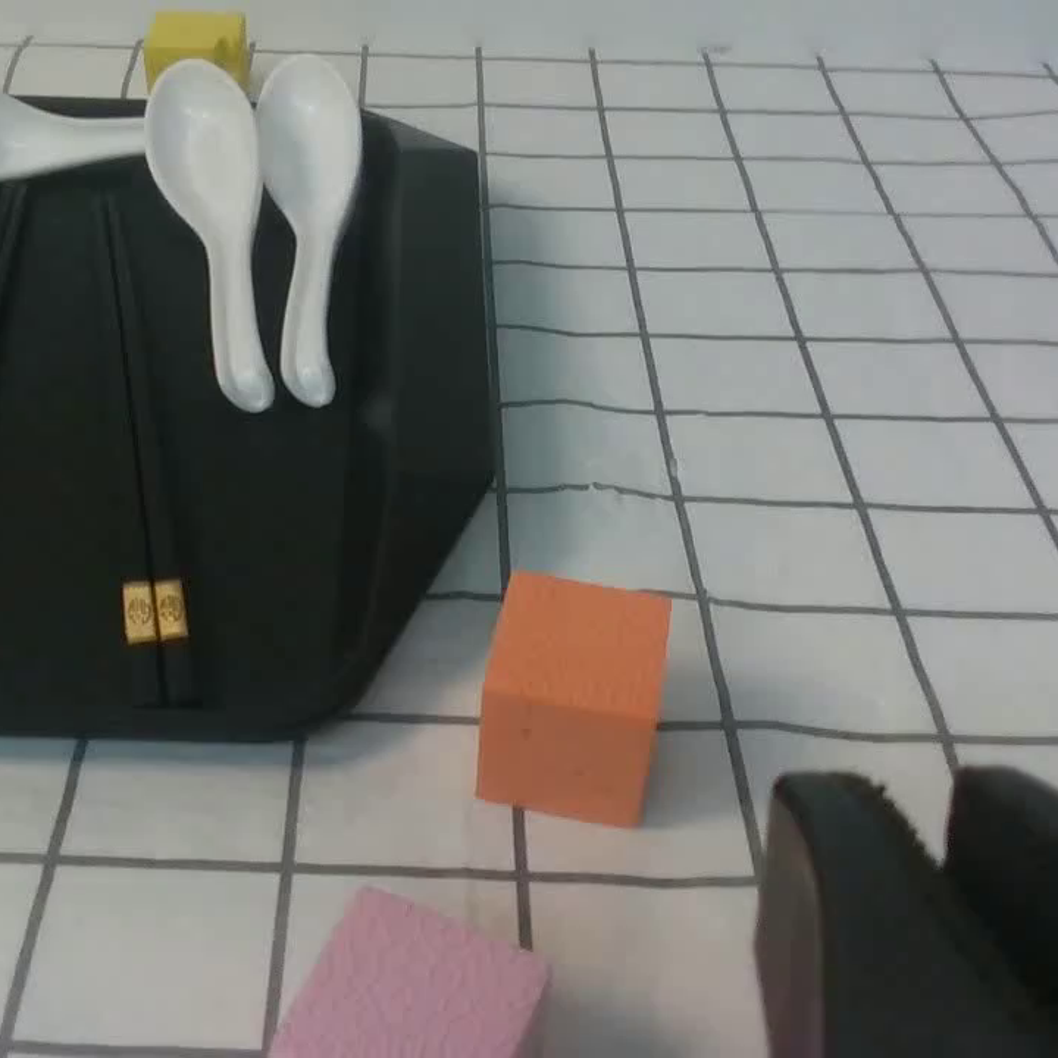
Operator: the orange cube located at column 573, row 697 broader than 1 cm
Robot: yes
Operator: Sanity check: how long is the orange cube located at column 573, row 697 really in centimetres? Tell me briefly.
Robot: That's around 4.7 cm.
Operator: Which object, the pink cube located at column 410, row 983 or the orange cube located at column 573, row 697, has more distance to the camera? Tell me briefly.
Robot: The orange cube is farther.
